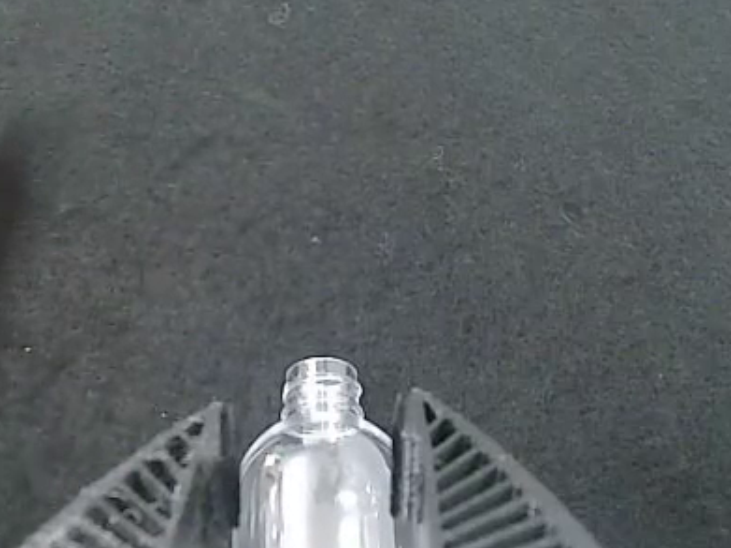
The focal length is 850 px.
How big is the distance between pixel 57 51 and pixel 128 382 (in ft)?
0.501

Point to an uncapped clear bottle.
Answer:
[320,517]

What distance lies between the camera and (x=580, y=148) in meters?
0.282

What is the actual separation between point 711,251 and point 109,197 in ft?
0.624

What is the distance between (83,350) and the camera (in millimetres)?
250

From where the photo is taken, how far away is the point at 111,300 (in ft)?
0.853

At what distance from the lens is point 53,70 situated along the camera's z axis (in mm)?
321

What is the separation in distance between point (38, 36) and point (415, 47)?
14.8 cm

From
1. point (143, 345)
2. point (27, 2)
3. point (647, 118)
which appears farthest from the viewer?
point (27, 2)

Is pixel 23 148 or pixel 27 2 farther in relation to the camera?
pixel 27 2

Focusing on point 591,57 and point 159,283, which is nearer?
point 159,283

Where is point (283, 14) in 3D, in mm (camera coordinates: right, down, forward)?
(-32, -100, 331)

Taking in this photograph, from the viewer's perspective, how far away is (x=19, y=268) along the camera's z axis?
0.880 ft

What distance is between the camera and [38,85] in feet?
1.039

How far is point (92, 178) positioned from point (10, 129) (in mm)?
43

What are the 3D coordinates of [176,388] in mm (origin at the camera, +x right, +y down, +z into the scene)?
(-55, 33, 241)

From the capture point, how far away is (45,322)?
0.840ft

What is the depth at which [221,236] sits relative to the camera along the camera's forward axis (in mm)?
271
